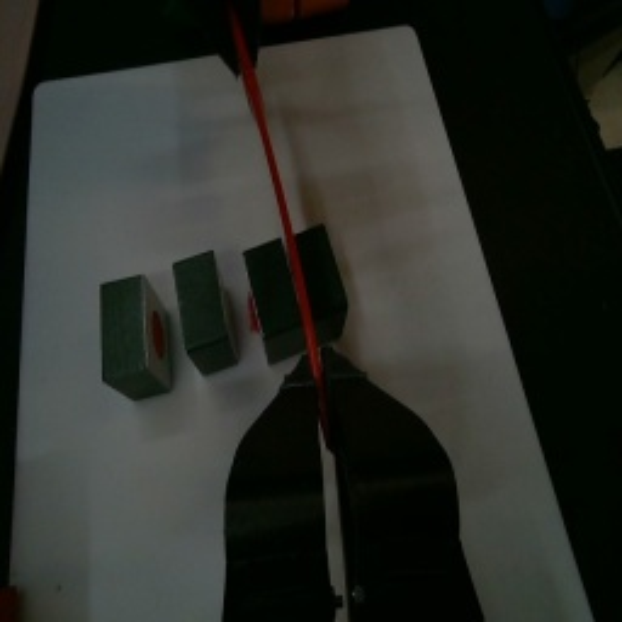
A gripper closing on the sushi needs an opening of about 2.2 centimeters.
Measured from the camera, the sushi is 17.2 centimeters away.
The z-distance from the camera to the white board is 22.8 centimeters.
